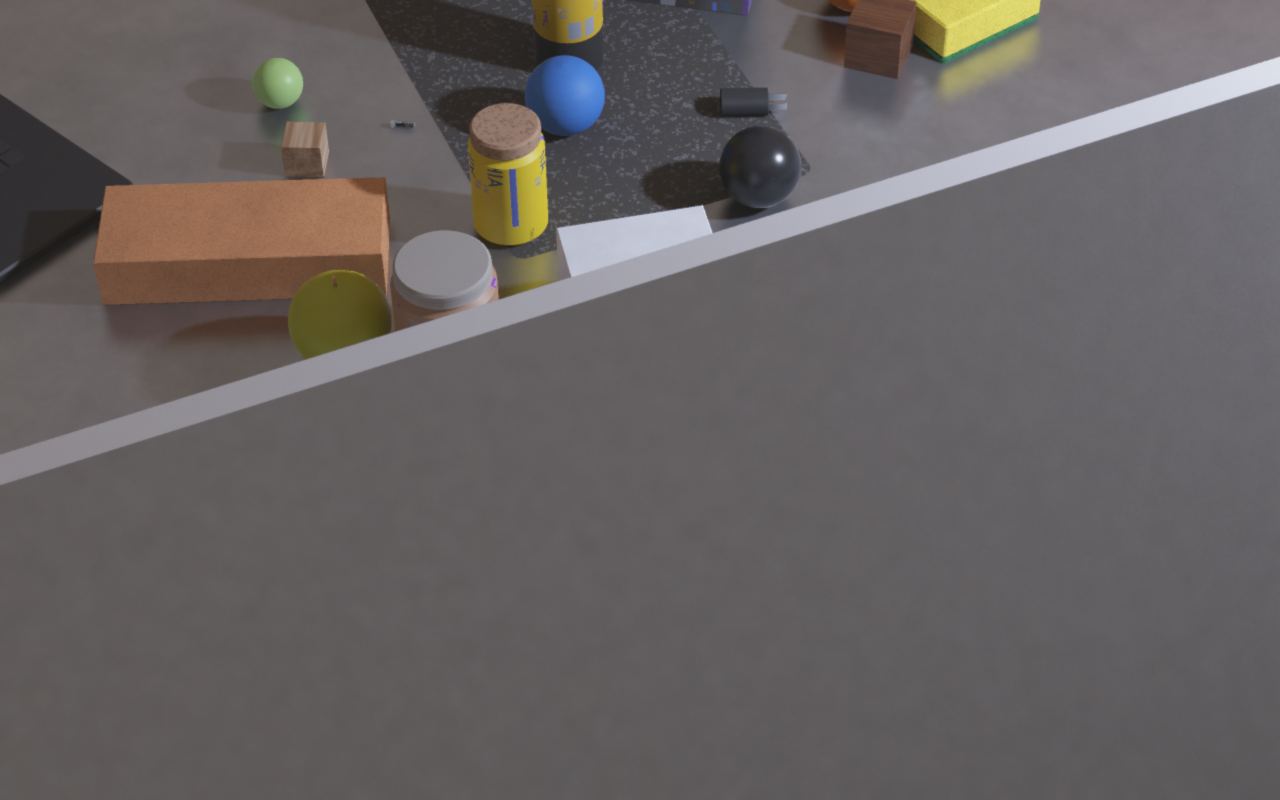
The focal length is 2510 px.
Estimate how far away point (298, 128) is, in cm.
207.7
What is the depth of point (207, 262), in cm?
195.2
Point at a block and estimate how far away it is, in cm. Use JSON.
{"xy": [880, 36], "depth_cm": 213.9}
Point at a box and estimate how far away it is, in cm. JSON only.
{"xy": [238, 238], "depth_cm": 196.5}
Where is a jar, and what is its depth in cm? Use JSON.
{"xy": [508, 174], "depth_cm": 196.2}
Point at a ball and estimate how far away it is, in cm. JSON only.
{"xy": [277, 83], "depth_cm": 211.4}
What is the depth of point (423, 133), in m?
2.12
